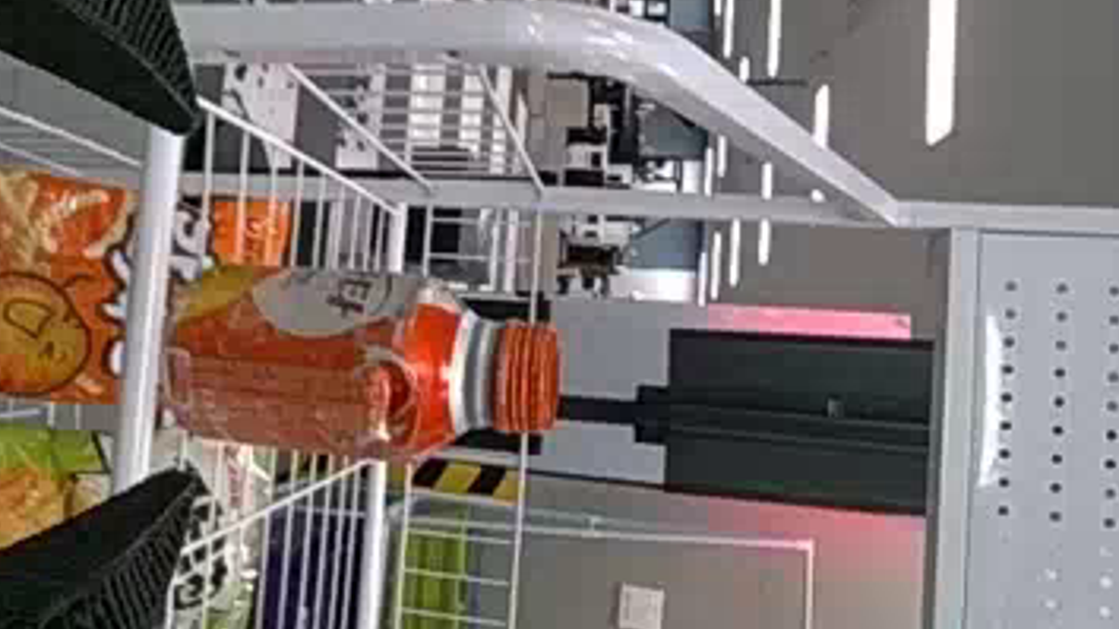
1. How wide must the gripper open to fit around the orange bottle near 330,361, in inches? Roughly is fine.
Around 2 inches, I'd say.
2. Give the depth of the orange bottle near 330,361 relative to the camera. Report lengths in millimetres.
It's 216 millimetres away.
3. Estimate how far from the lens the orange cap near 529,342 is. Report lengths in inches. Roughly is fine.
Maybe 9 inches.
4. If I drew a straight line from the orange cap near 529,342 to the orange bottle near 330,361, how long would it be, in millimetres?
Around 64 millimetres, point to point.
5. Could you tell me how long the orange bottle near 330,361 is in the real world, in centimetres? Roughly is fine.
It's 13 centimetres long.
